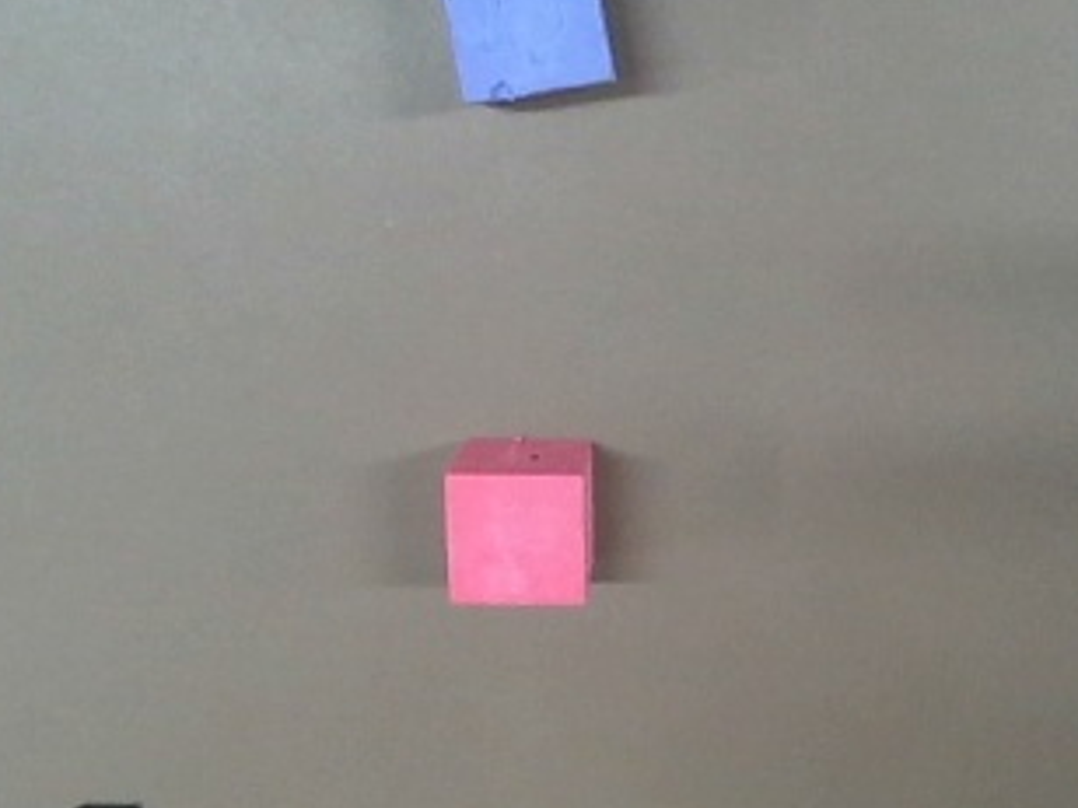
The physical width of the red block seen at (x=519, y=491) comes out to 6.3 cm.
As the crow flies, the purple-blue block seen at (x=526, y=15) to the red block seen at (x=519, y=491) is 19.8 cm.
